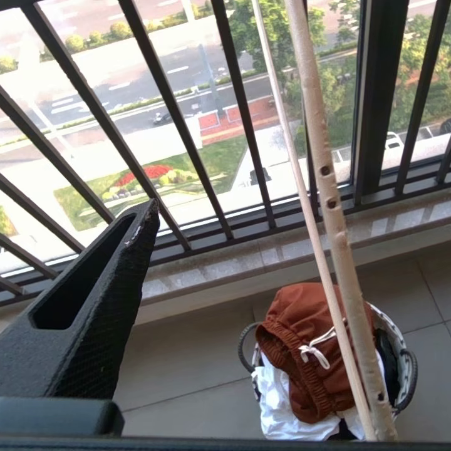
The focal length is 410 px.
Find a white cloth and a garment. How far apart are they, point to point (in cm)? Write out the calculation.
White cloth: pixel (282, 426), depth ~ 91.4 cm
Garment: pixel (296, 323), depth ~ 91.7 cm
Difference across the image ~ 23.4 cm
Depth difference = 91.7 - 91.4 = 0.3 cm
Distance = sqrt(difference across the image**2 + depth difference**2) = sqrt(23.4**2 + 0.3**2) = 23.4 cm
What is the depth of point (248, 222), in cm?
120.8
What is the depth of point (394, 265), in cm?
143.3
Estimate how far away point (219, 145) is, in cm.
89.9
